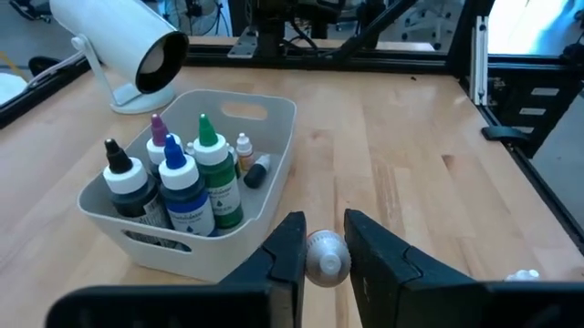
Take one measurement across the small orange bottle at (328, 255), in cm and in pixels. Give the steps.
Real span ≈ 1.8 cm
Edge pixels: (328, 230), (328, 287)
Span in the image = 287 − 230 = 57 px
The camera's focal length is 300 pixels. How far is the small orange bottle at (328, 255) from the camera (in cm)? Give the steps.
Distance = focal length × real span ÷ span in the image = 300 × 1.8 ÷ 57 = 9.5 cm
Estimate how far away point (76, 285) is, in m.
0.260
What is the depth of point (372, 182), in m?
0.359
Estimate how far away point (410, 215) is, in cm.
32.1
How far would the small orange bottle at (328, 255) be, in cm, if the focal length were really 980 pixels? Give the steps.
Distance = focal length × real span ÷ span in the image = 980 × 1.8 ÷ 57 = 30.9 cm
